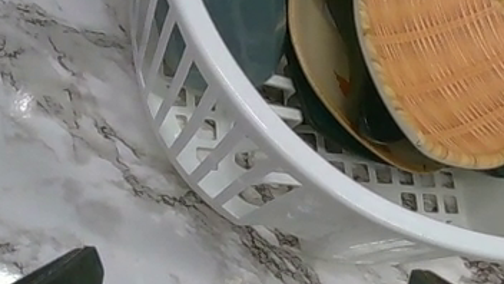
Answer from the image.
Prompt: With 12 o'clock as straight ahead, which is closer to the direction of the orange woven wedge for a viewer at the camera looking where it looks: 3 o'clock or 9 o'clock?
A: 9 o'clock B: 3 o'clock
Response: B: 3 o'clock

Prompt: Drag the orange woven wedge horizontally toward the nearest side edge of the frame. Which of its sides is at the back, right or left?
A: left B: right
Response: A: left

